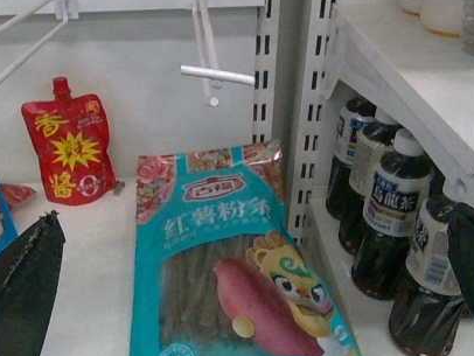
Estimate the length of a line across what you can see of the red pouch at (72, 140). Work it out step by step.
Actual span ≈ 9.4 cm
Edge pixels: (35, 151), (108, 130)
Apparent span = sqrt((108 - 35)^2 + (151 - 130)^2) = 76 px
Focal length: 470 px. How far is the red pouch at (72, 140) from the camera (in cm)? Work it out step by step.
Distance = focal length * actual span / apparent span = 470 * 9.4 / 76 = 58.1 cm
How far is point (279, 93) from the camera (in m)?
0.675
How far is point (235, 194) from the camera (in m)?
0.560
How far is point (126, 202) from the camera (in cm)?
62.6
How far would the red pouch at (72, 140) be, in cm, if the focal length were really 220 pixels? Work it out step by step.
Distance = focal length * actual span / apparent span = 220 * 9.4 / 76 = 27.2 cm
